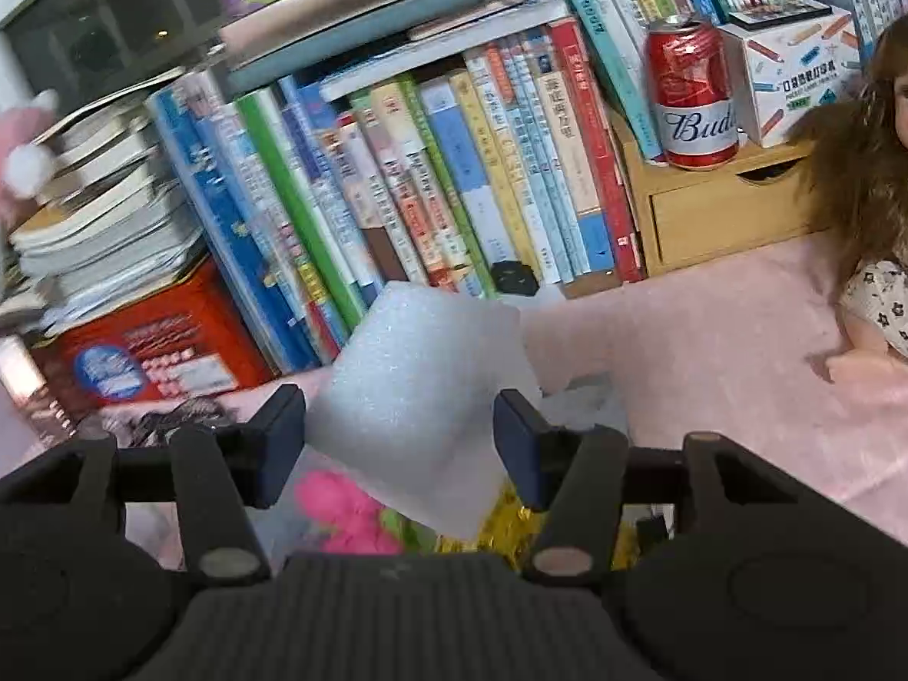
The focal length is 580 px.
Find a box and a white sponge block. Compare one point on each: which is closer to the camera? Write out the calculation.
Box: at (180, 341), depth ~ 52.0 cm
White sponge block: at (402, 414), depth ~ 12.5 cm
Comparison: 12.5 < 52.0
Closer: white sponge block
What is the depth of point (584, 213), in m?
0.477
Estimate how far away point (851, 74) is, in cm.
34.2
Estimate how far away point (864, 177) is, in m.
0.283
